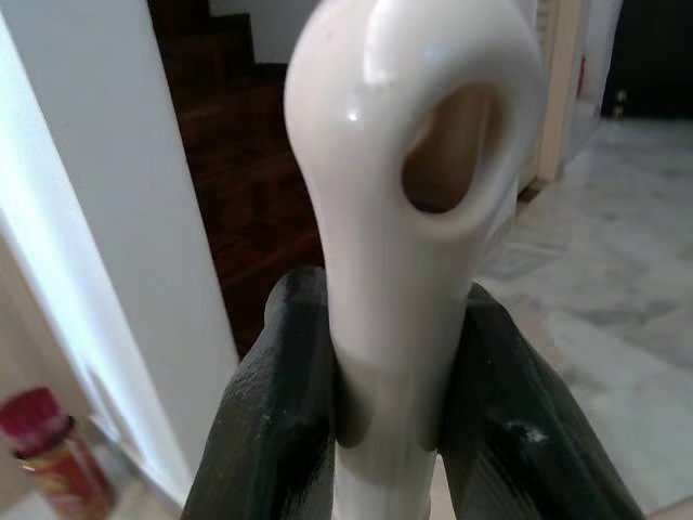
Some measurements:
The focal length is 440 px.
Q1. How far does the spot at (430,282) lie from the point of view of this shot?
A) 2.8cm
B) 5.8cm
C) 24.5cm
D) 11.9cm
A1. B

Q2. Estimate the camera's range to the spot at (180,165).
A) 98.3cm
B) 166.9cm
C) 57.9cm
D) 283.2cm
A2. C

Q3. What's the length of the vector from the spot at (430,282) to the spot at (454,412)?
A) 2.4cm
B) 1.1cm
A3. A

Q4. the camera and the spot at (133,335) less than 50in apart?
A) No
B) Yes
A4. B

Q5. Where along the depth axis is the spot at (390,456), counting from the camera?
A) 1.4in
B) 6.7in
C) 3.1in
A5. C

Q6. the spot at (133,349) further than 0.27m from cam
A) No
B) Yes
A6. B

